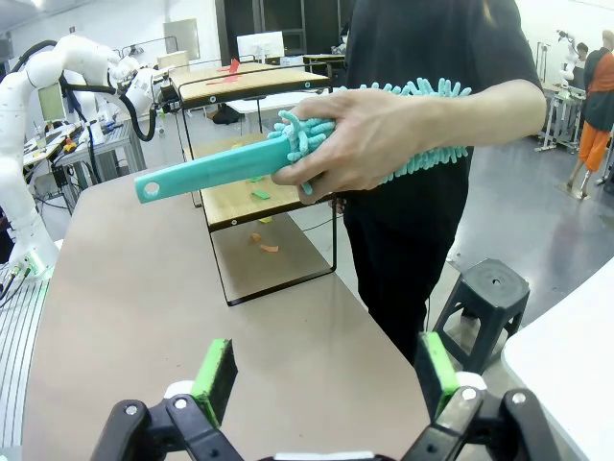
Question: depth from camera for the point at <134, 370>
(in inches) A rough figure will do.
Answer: 18 inches.

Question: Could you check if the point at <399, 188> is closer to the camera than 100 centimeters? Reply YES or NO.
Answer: YES.

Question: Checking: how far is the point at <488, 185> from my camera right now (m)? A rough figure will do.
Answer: 2.66 meters.

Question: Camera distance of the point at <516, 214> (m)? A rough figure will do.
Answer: 2.27 meters.

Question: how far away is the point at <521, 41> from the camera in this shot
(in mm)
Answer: 379 millimeters.

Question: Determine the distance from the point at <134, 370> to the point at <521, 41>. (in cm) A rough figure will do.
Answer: 77 centimeters.

